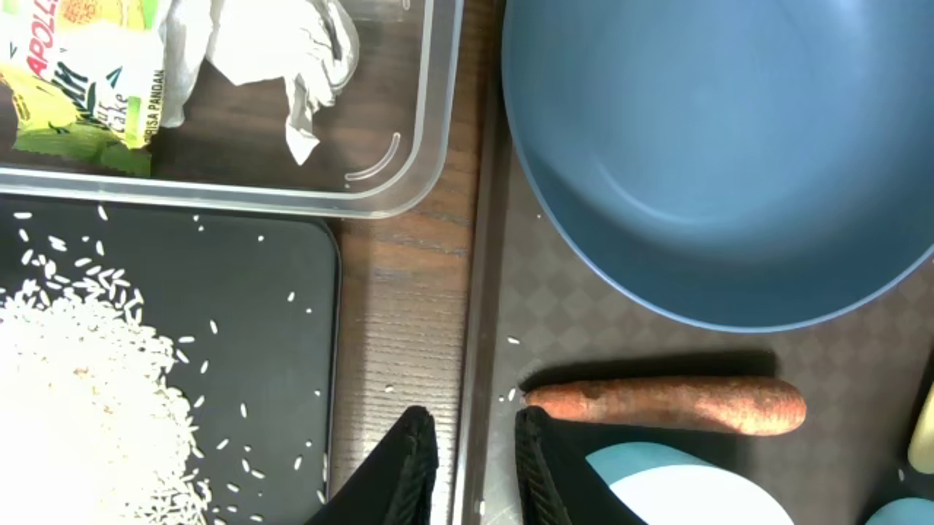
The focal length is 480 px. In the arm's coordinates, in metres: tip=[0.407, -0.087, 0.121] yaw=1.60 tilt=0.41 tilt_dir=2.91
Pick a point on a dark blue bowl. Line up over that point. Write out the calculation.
Dark blue bowl: at (721, 118)
Where the gripper would land: (438, 318)
Error right in the picture ~ 0.133 m
Error up in the picture ~ 0.095 m
Picture right, in the arm's axes = (cos(yaw), sin(yaw)) = (cos(1.60), sin(1.60)) = (-0.029, 1.000)
Picture up, in the arm's axes = (-sin(yaw), cos(yaw)) = (-1.000, -0.029)
Move = error right * picture right + error up * picture up = 0.133 * (-0.029, 1.000) + 0.095 * (-1.000, -0.029) = (-0.099, 0.130) m
Goal = tip + move = (0.407, -0.087) + (-0.099, 0.130) = (0.308, 0.043) m
Distance to move = sqrt((-0.099)**2 + 0.130**2) = 0.163 m
Lined up before the move (within 0.02 m)? 0.163 >= 0.02, so no
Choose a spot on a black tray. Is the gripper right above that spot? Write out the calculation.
Black tray: at (209, 274)
Where the gripper would land: (438, 318)
Error right in the picture ~ -0.101 m
Error up in the picture ~ 0.020 m
Picture right, in the arm's axes = (cos(yaw), sin(yaw)) = (cos(1.60), sin(1.60)) = (-0.029, 1.000)
Picture up, in the arm's axes = (-sin(yaw), cos(yaw)) = (-1.000, -0.029)
Move = error right * picture right + error up * picture up = -0.101 * (-0.029, 1.000) + 0.020 * (-1.000, -0.029) = (-0.017, -0.102) m
Goal = tip + move = (0.407, -0.087) + (-0.017, -0.102) = (0.390, -0.189) m
Distance to move = sqrt((-0.017)**2 + (-0.102)**2) = 0.103 m
Lined up (within 0.02 m)? 0.103 >= 0.02, so no
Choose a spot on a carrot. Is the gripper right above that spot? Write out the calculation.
Carrot: at (745, 406)
Where the gripper would land: (438, 318)
Error right in the picture ~ 0.136 m
Error up in the picture ~ -0.036 m
Picture right, in the arm's axes = (cos(yaw), sin(yaw)) = (cos(1.60), sin(1.60)) = (-0.029, 1.000)
Picture up, in the arm's axes = (-sin(yaw), cos(yaw)) = (-1.000, -0.029)
Move = error right * picture right + error up * picture up = 0.136 * (-0.029, 1.000) + (-0.036) * (-1.000, -0.029) = (0.032, 0.137) m
Goal = tip + move = (0.407, -0.087) + (0.032, 0.137) = (0.439, 0.050) m
Distance to move = sqrt(0.032**2 + 0.137**2) = 0.141 m
Lined up (within 0.02 m)? 0.141 >= 0.02, so no
